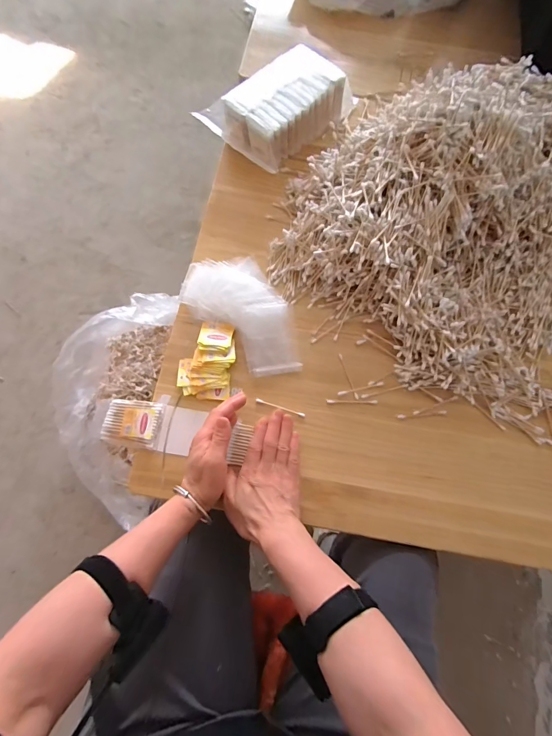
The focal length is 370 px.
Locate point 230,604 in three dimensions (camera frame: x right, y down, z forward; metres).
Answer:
(-0.056, 0.291, 0.452)

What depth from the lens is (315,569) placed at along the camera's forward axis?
357mm

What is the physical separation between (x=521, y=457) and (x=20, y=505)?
1.06 m

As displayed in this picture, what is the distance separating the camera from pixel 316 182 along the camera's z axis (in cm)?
54.2

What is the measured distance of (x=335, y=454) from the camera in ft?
1.57

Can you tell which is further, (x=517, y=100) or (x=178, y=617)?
(x=517, y=100)

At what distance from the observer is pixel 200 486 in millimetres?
399

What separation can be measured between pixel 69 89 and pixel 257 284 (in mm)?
1424

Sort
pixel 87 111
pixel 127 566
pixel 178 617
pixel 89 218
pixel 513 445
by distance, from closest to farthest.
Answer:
1. pixel 127 566
2. pixel 178 617
3. pixel 513 445
4. pixel 89 218
5. pixel 87 111

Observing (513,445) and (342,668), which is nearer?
(342,668)

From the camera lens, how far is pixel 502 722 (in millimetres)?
660

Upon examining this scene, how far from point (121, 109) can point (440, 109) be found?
1.25 meters

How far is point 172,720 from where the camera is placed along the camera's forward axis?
36.9 centimetres

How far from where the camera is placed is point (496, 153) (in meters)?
0.47

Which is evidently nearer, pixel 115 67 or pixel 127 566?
pixel 127 566

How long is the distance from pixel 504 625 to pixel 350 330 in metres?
0.68

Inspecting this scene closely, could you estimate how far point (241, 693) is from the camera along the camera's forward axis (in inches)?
16.31

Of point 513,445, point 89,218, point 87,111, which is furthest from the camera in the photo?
point 87,111

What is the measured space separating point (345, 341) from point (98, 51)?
1.58 meters

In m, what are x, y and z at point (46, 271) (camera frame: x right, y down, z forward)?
(-0.646, -0.272, 1.032)

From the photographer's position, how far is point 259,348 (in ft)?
1.68

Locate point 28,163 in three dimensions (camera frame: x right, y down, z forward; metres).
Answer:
(-0.774, -0.641, 1.146)

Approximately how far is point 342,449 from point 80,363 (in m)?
0.62
